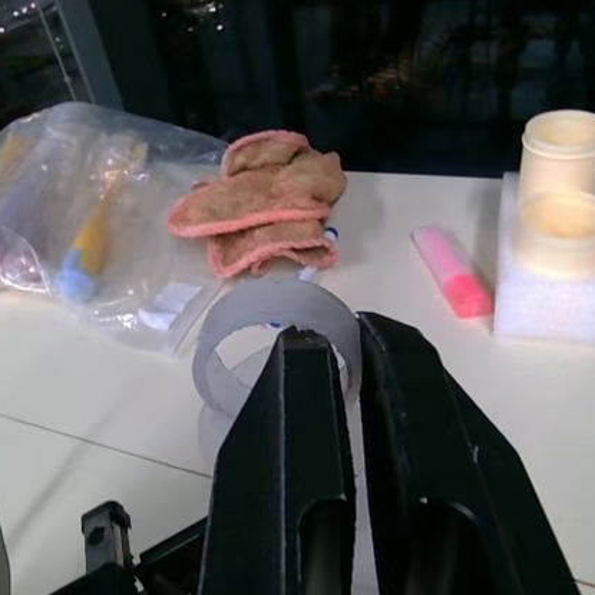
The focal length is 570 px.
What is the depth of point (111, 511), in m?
0.165
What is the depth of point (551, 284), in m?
0.360
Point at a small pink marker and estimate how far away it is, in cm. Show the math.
Location: (462, 287)
Edge pixels: (436, 281), (468, 261)
Size in the image = sqrt((468 - 436)**2 + (281 - 261)**2) = 38 px
True size ~ 3.1 cm
Distance from the camera = focal length * true size / size in the image = 570 * 3.1 / 38 = 46.5 cm
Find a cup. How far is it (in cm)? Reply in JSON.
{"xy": [567, 142], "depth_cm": 38.8}
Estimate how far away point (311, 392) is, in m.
0.070
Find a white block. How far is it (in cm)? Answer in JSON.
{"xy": [538, 307], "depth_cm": 37.5}
